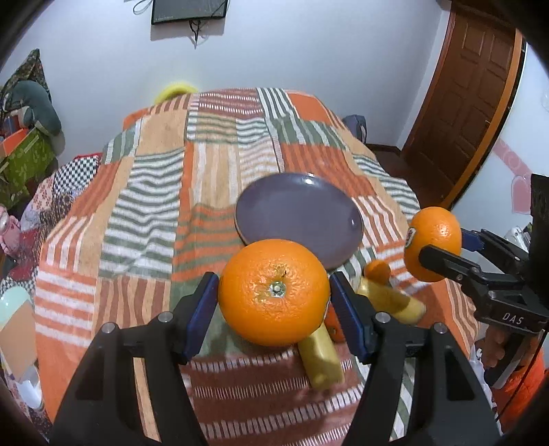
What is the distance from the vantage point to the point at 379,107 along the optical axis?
59.04 inches

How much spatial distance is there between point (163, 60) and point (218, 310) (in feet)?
4.15

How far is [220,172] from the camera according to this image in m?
0.37

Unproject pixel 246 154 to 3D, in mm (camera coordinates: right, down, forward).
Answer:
(-61, -141, 425)

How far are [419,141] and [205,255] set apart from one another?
223.6 cm

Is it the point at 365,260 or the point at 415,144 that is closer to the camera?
the point at 365,260

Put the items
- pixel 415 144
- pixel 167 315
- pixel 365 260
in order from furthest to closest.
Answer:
pixel 415 144, pixel 365 260, pixel 167 315

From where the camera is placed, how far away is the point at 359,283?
22.1cm

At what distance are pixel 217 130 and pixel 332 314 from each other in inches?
16.88

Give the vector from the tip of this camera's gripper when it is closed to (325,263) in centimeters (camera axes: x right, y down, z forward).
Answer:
(6.3, 1.8, 12.6)

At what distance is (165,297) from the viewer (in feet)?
0.68

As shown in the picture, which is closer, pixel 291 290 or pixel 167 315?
pixel 167 315

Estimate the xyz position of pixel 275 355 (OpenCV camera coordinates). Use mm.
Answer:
(0, 137, 183)

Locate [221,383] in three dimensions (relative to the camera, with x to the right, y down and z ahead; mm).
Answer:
(-53, 158, 155)

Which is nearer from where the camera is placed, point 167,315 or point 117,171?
point 167,315

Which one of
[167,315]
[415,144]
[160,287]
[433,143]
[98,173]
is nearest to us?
[167,315]

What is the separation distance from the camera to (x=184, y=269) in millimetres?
245

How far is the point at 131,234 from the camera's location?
0.835 ft

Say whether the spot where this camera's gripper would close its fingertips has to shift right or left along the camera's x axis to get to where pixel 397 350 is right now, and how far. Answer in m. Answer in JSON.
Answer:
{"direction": "right", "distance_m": 0.042}

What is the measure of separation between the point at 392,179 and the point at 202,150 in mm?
439

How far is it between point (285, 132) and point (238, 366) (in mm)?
470

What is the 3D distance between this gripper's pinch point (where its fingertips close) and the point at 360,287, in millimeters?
135

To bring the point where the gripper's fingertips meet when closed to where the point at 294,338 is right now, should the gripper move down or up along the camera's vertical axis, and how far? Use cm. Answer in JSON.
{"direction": "down", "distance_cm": 2.5}

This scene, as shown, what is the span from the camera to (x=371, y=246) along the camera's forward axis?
0.973 feet

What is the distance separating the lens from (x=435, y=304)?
23.4 cm

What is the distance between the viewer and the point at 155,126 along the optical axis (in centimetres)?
39.8

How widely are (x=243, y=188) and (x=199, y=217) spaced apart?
0.337 feet
